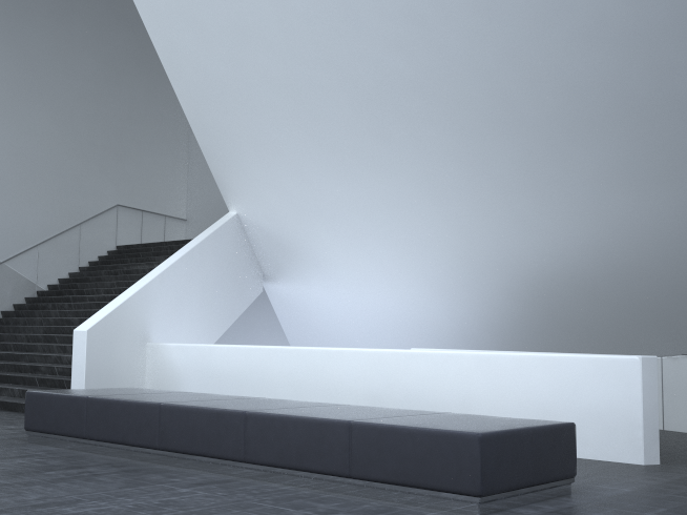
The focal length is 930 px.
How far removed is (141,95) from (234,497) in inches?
796

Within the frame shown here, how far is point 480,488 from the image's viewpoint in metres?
6.54

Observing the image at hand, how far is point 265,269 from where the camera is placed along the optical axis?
2004 cm

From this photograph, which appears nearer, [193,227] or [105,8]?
[105,8]

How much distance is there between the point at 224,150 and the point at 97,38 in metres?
8.87

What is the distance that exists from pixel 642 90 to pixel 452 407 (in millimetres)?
4156

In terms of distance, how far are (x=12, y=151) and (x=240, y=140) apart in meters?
7.33

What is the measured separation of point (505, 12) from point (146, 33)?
1737 centimetres

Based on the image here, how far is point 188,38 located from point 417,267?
5.44 meters

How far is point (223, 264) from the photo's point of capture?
708 inches

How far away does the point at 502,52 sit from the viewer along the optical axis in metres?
11.1

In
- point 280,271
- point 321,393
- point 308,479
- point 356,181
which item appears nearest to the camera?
point 308,479

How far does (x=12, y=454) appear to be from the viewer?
909 centimetres

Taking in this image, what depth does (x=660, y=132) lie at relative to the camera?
1066cm

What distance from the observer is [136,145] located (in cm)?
2533

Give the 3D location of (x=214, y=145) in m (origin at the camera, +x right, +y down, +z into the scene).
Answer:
(-2.38, -2.07, 17.07)

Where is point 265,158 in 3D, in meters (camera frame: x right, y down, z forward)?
(-1.38, -1.75, 16.33)

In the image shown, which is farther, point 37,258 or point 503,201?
point 37,258

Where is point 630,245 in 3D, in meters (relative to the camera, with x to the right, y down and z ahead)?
(3.73, -0.16, 12.44)

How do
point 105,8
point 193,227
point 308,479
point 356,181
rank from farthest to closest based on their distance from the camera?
point 193,227 → point 105,8 → point 356,181 → point 308,479

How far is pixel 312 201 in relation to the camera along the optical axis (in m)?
16.5

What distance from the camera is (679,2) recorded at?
9239mm
